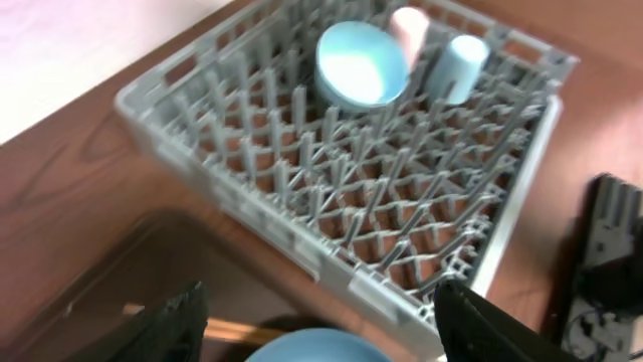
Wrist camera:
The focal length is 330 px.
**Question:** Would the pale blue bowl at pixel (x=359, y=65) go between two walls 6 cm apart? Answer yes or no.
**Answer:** No

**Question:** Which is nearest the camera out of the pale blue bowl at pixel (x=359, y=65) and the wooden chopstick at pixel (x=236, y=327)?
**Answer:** The wooden chopstick, by the look of it.

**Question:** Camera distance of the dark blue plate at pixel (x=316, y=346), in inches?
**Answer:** 13.0 in or so.

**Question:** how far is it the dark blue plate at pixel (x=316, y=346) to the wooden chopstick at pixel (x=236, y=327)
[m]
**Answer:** Looks like 0.094 m.

